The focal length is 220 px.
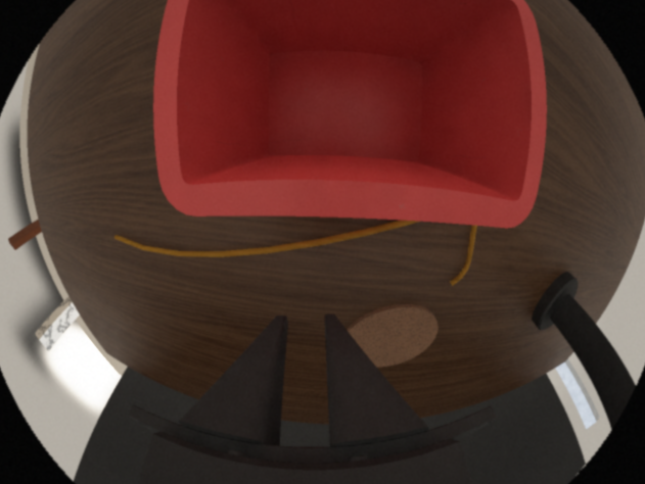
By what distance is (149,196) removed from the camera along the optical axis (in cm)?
12.8

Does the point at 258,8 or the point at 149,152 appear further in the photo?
the point at 149,152

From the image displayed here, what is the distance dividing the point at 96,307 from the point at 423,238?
1.597ft

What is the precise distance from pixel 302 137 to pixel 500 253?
7.09 inches

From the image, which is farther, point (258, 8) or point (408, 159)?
point (408, 159)

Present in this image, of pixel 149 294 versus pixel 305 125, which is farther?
pixel 149 294

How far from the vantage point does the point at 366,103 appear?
0.323ft

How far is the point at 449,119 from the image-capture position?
72 mm

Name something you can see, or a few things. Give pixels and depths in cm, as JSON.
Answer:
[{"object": "coaster", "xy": [395, 333], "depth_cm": 17.5}, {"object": "bin", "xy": [351, 107], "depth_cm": 10.0}]

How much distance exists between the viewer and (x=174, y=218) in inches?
5.33

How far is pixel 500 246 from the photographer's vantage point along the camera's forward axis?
0.137m

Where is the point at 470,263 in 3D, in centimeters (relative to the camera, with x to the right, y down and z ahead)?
(12.0, 1.8, 14.5)

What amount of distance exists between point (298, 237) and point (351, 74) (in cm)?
10.5

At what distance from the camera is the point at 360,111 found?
0.101m

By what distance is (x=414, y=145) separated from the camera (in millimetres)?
107

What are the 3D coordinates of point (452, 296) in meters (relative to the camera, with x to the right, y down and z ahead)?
(0.114, 0.048, 0.160)

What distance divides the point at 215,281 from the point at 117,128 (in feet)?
0.528

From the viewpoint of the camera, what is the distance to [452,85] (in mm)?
63
